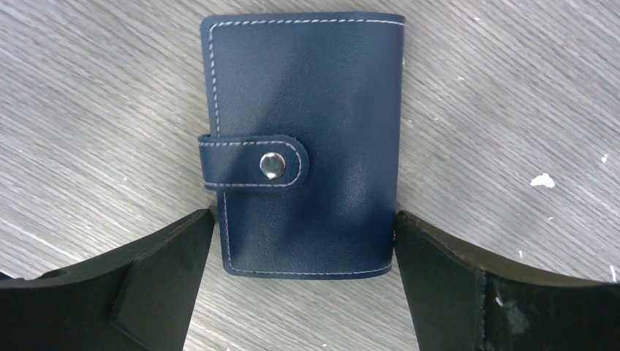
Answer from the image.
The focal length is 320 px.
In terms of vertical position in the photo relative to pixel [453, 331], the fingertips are further up.
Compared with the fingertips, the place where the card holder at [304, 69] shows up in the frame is higher.
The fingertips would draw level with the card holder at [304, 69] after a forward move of 2.0 cm.
